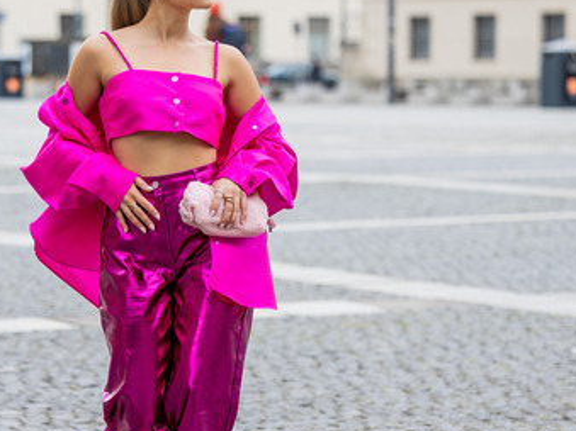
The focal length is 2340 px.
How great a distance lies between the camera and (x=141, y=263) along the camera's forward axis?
5103mm

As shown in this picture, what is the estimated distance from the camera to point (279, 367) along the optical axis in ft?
30.1

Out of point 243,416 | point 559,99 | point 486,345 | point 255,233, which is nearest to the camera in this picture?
point 255,233

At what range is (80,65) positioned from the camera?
17.0 feet

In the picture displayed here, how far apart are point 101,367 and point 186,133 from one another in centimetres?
404

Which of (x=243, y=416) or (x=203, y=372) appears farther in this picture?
(x=243, y=416)

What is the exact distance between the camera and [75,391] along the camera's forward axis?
27.7 feet

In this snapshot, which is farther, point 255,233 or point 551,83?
point 551,83

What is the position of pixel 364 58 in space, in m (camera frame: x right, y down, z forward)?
(2.07, -4.26, 63.66)

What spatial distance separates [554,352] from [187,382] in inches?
187

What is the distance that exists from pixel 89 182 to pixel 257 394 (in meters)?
3.50

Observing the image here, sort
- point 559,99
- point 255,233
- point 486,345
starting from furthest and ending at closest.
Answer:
point 559,99
point 486,345
point 255,233

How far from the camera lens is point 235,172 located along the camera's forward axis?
509 cm

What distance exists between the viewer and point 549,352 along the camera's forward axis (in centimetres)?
963

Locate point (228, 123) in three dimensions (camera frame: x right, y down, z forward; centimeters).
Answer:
(-13, -21, 527)

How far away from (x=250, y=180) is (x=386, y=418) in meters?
2.96

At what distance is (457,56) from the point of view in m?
60.9

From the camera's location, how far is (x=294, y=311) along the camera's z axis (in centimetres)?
1089

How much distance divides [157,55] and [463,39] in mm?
55979

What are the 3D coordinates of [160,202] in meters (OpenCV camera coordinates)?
(-0.28, -0.03, 5.10)

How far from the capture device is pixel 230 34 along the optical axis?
25.1 metres

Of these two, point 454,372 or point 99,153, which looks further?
point 454,372

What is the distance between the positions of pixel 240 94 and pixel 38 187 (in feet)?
1.63
